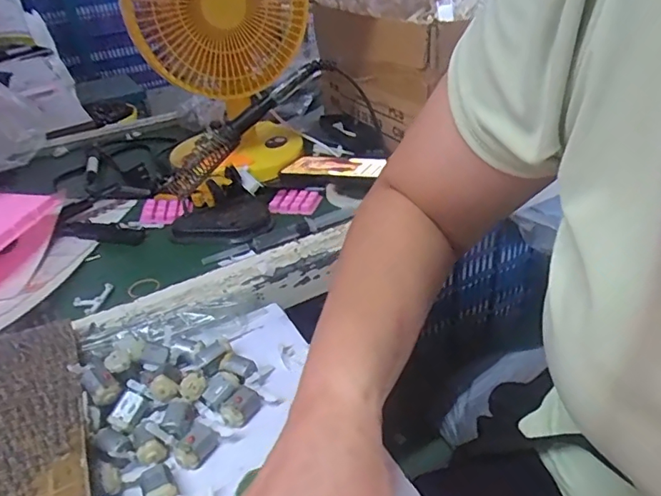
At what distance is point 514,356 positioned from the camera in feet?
3.183

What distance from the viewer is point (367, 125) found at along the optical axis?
785mm

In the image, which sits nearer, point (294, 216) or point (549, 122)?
point (549, 122)

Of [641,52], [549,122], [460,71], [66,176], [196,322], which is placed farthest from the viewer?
[66,176]

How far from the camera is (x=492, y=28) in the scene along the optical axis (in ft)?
0.917

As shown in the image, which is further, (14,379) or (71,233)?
(71,233)

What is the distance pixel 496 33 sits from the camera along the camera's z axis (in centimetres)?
27.7

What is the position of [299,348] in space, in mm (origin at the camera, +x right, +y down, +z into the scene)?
(-26, 84, 433)

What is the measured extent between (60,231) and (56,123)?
50.1cm

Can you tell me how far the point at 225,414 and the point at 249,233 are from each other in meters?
0.245

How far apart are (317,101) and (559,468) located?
706 millimetres

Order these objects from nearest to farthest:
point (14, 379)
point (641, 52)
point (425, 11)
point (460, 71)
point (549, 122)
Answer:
point (641, 52), point (549, 122), point (460, 71), point (14, 379), point (425, 11)

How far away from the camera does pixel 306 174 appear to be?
680 millimetres

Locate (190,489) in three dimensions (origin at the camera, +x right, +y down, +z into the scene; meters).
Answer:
(-0.090, 0.155, 0.334)

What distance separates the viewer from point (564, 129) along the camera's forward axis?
0.253m

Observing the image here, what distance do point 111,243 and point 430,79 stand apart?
16.44 inches

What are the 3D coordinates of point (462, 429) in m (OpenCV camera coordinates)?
(0.253, 0.346, 0.991)

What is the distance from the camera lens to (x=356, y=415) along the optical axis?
237 mm

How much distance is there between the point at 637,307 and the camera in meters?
0.218

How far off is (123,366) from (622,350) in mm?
332

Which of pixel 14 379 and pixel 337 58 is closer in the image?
pixel 14 379

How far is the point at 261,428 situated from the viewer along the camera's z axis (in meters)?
0.372

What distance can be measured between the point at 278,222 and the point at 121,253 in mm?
176
